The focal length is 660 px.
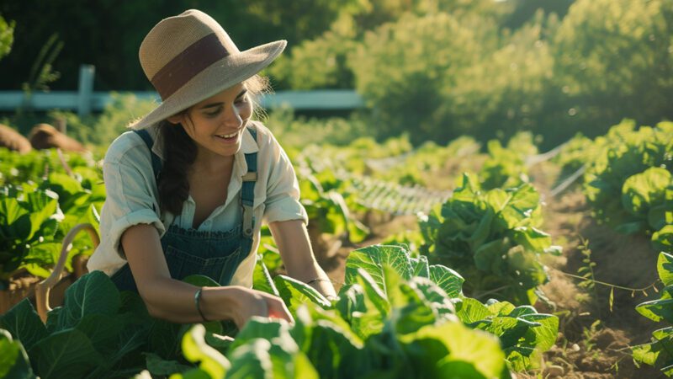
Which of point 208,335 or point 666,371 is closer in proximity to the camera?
point 208,335

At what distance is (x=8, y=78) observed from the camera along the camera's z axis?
23.7 meters

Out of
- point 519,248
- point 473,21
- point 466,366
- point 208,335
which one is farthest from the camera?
point 473,21

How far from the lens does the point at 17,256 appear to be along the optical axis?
137 inches

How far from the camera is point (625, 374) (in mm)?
2764

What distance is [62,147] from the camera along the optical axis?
8.14 meters

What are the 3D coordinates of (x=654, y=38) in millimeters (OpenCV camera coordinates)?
(5112, -2431, 10570)

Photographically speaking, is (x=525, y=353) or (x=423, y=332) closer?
(x=423, y=332)

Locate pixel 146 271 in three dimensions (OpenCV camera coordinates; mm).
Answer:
(-569, 246, 1969)

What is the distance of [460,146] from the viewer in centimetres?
1199

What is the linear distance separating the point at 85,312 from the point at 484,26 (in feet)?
52.0

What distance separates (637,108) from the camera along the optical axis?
36.1 feet

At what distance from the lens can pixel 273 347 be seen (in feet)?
4.05

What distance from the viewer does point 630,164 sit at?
15.9ft

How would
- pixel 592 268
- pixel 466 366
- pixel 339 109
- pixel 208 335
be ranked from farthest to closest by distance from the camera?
pixel 339 109 > pixel 592 268 > pixel 208 335 > pixel 466 366

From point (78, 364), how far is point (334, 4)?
2696 cm

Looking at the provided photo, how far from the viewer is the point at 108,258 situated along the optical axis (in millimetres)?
2336

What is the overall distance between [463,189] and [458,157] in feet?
24.2

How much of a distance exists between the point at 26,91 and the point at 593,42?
11.3 metres

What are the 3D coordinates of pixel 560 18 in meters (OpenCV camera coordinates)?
(10.95, -8.32, 32.06)

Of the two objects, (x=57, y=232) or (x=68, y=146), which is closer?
(x=57, y=232)

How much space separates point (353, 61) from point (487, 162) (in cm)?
1156

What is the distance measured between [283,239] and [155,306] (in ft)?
2.17
